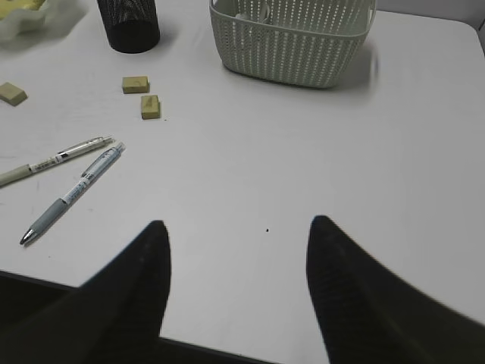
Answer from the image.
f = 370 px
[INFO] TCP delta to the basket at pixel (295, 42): 7.4 cm right, then 2.5 cm up, then 36.8 cm forward
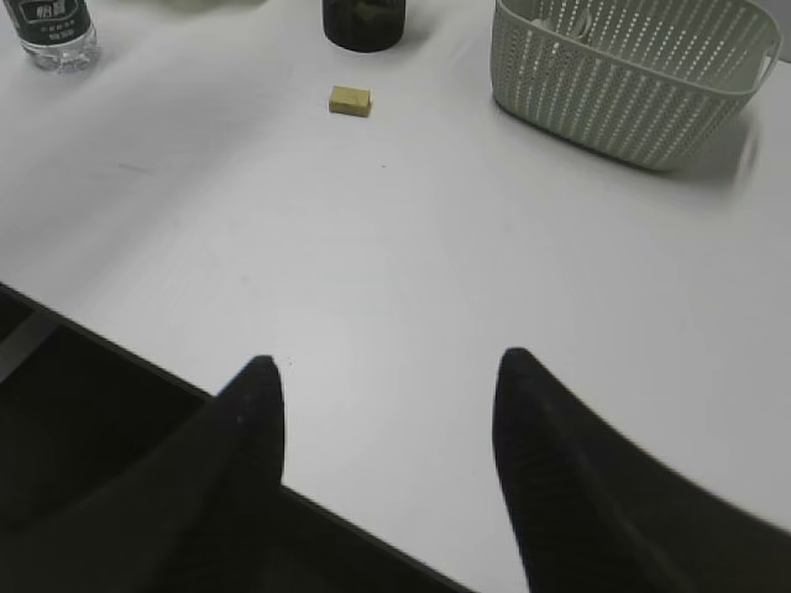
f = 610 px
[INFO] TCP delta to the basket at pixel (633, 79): 17.6 cm right, then 2.0 cm up, then 34.4 cm forward
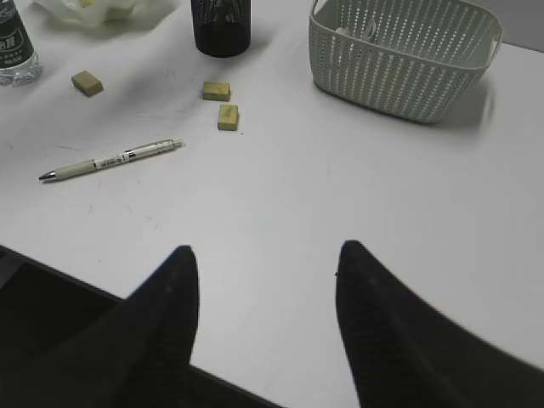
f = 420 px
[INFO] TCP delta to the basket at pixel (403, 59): 14.5 cm right, then 1.5 cm up, then 34.6 cm forward
